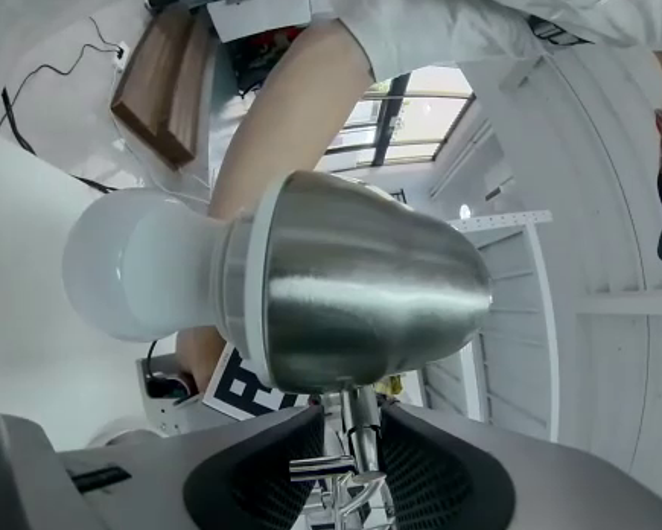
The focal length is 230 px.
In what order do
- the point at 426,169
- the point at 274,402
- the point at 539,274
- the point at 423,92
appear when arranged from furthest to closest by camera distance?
the point at 426,169 → the point at 423,92 → the point at 539,274 → the point at 274,402

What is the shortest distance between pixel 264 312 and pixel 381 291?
0.034 m

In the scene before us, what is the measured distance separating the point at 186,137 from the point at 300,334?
6.846 ft

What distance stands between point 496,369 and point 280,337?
4.810ft

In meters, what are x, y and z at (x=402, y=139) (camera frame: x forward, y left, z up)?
(5.334, -1.751, 3.226)

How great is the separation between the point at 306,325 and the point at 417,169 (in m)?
7.561

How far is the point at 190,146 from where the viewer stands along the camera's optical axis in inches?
63.45

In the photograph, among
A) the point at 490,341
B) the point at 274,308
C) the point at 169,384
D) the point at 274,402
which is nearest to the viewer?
the point at 274,308

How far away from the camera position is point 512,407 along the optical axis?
2.861 ft

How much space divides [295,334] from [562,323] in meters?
2.079

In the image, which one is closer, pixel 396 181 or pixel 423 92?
pixel 423 92

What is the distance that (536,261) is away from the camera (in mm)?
687

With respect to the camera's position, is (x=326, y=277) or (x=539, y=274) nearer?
(x=326, y=277)

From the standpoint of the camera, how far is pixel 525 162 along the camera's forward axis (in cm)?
139.9

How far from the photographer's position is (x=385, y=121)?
4507 millimetres

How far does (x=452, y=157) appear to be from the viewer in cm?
561.0

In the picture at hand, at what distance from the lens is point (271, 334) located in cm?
6.3

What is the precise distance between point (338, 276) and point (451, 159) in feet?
23.630

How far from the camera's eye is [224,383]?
12.9 centimetres

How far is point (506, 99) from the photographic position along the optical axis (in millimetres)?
1465

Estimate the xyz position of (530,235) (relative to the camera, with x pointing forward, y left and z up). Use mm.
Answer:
(704, -766, 136)

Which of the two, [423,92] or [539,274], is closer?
[539,274]

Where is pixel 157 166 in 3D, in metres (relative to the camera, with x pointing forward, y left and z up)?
(1.405, 1.242, 0.723)
